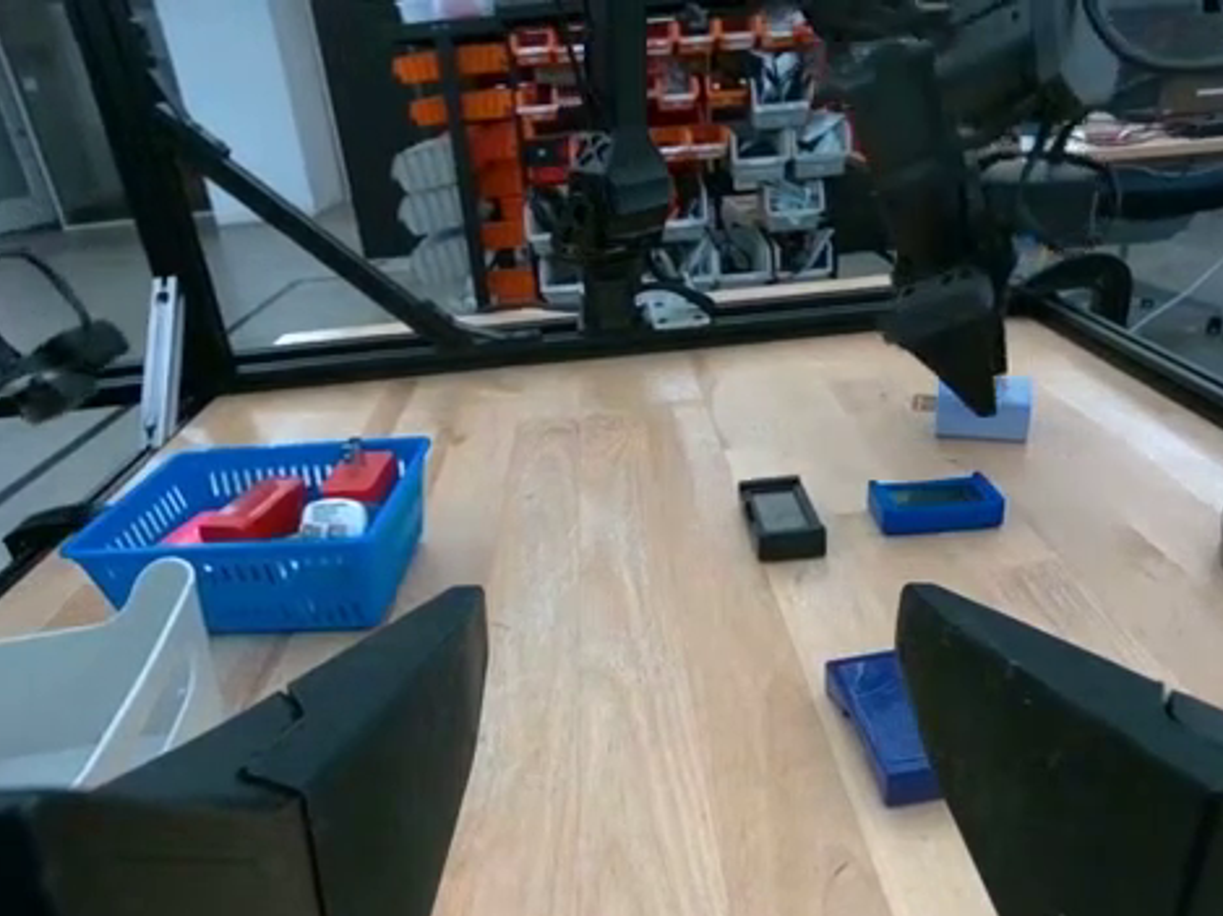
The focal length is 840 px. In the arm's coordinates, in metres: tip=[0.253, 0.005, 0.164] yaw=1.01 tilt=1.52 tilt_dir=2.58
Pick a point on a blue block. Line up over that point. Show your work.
Blue block: at (861, 679)
Where the gripper would land: below the picture
Offset right in the picture ≈ 0.068 m
Offset up in the picture ≈ 0.164 m
Picture right, in the arm's axes = (cos(yaw), sin(yaw)) = (cos(1.01), sin(1.01)) = (0.532, 0.847)
Picture up, in the arm's axes = (-sin(yaw), cos(yaw)) = (-0.847, 0.532)
Move = offset right · picture right + offset up · picture up = 0.068 · (0.532, 0.847) + 0.164 · (-0.847, 0.532) = (-0.103, 0.145) m
Goal = tip + move = (0.253, 0.005) + (-0.103, 0.145) = (0.150, 0.150) m
Length of the move = √((-0.103)² + 0.145²) = 0.178 m
Lined up before moving (within 0.02 m)? 0.178 ≥ 0.02, so no
